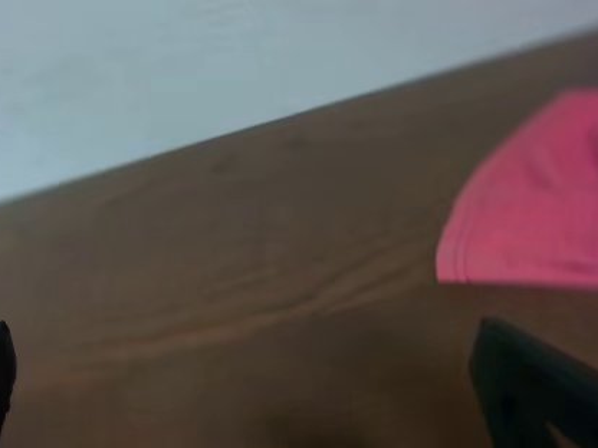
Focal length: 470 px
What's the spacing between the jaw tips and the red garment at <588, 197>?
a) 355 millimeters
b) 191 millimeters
a)
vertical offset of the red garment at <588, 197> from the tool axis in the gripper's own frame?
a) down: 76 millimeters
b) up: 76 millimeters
a)
